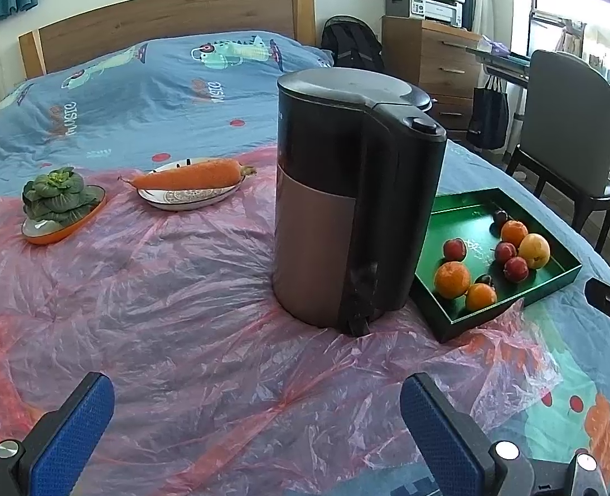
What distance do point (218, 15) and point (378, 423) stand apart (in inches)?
72.48

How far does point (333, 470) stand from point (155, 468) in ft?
0.476

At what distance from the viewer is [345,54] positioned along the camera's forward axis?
160.1 centimetres

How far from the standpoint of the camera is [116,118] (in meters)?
0.949

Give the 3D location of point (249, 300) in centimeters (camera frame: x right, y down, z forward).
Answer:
(-6.1, 5.8, 37.4)

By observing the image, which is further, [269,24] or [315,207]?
[269,24]

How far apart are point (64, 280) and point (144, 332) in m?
0.167

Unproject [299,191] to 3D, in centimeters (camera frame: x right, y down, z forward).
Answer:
(-0.4, -4.7, 28.4)

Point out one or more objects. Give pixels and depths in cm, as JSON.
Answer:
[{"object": "pink plastic sheet", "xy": [140, 324], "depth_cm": 33.3}, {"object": "plate", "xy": [189, 198], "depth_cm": 53.1}, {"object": "orange dish", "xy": [63, 232], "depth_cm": 44.8}]

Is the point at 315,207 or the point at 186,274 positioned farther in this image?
the point at 186,274

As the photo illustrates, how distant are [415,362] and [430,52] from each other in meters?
1.792

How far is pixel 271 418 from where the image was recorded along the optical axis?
0.263 meters

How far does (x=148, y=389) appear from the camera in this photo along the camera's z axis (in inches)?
10.84

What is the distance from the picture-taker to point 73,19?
3.755ft

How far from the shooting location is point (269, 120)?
88.8 centimetres

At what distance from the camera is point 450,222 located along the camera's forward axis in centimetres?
51.3

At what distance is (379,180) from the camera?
232 mm

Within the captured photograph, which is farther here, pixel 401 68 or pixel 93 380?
pixel 401 68
